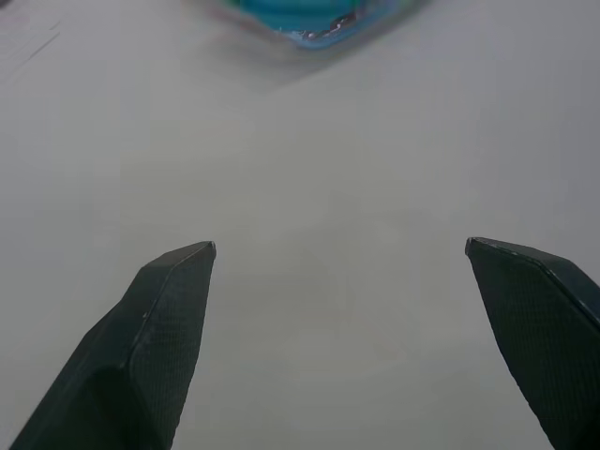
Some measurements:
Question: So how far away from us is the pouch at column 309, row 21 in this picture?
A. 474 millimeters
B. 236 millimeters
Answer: B. 236 millimeters

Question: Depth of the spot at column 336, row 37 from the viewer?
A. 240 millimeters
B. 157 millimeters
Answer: A. 240 millimeters

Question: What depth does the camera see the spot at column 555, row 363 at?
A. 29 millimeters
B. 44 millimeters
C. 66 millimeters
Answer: C. 66 millimeters

